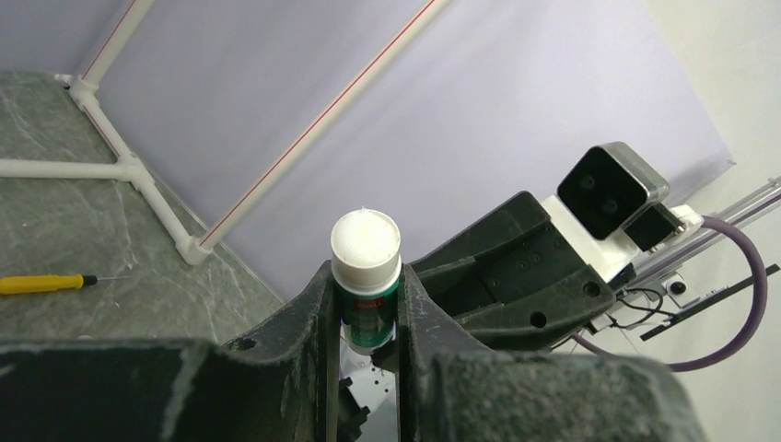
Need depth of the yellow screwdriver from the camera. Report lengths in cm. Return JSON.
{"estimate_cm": 47.7}
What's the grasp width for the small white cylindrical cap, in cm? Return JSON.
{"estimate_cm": 1.7}
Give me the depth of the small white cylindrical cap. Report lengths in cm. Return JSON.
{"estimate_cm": 10.0}
